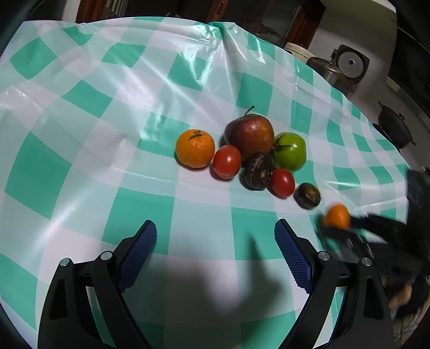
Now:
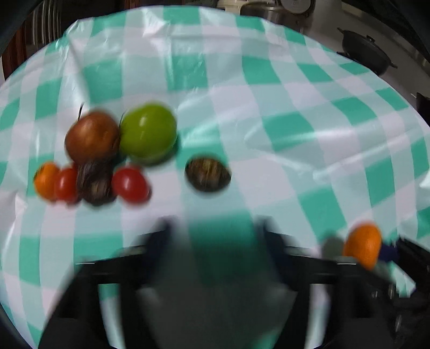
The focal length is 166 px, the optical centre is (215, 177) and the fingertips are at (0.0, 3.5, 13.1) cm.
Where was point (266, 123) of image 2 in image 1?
[335, 171]
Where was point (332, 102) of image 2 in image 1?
[370, 167]
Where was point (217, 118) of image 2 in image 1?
[312, 159]
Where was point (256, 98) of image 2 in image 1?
[332, 152]
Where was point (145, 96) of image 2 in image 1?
[278, 123]
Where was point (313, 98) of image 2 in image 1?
[360, 162]
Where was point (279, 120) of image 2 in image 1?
[342, 171]
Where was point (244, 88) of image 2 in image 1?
[326, 143]
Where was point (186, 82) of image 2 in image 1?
[299, 125]
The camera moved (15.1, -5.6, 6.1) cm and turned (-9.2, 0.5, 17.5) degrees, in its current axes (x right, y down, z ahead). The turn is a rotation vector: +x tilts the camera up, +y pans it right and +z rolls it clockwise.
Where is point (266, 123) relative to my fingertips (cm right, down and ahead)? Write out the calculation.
Same point in image 1: (335, 171)
Lens distortion: too large to triangulate
Depth ~ 19.5 cm
Right of the camera ~ 6.4 cm
Down from the camera ~ -6.8 cm
Offset = (right, down, depth) - fingertips = (6.4, -6.8, 19.5) - (0.0, 3.5, 13.1) = (6.4, -10.3, 6.4) cm
Would the fingertips close on that exact spot? no
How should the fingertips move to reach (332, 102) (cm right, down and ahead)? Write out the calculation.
Same point in image 1: (370, 167)
Lens distortion: too large to triangulate
Depth ~ 17.9 cm
Right of the camera ~ 17.1 cm
Down from the camera ~ -11.0 cm
Offset = (right, down, depth) - fingertips = (17.1, -11.0, 17.9) - (0.0, 3.5, 13.1) = (17.1, -14.5, 4.8) cm
Would the fingertips close on that exact spot? no
